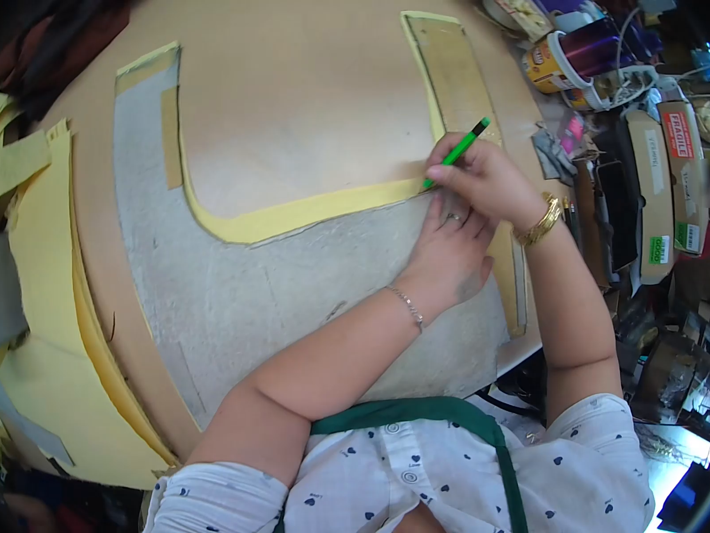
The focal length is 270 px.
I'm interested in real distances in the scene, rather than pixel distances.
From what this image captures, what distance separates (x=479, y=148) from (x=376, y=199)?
0.365ft

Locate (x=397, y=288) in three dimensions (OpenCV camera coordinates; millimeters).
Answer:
(38, 20, 248)

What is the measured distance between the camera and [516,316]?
0.325 meters

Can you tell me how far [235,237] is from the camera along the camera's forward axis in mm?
243

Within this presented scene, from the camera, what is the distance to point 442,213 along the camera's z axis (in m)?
0.278

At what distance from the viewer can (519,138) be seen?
0.298 m

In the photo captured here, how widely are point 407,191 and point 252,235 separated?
160mm

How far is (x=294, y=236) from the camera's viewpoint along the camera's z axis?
0.253 meters

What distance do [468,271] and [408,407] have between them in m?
0.142

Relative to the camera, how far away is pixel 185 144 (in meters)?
0.217

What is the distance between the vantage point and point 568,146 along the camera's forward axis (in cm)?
30.4

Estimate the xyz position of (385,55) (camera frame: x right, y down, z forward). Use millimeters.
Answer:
(34, -241, 243)

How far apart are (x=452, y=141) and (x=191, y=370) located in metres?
0.354

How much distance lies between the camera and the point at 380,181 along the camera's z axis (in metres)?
0.268

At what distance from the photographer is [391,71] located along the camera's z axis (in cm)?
24.9

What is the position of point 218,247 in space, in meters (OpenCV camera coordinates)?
(-0.130, -0.019, 0.236)

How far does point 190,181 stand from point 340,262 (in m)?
0.174

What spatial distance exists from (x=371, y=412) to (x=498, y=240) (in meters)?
0.252

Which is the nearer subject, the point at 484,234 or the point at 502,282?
the point at 484,234
